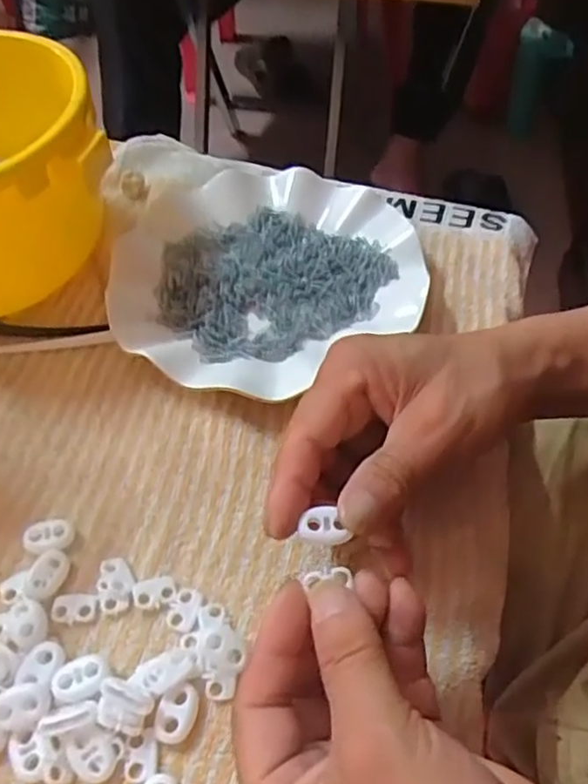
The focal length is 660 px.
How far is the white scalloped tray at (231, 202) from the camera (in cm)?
40.3
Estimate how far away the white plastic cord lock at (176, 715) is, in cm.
26.5
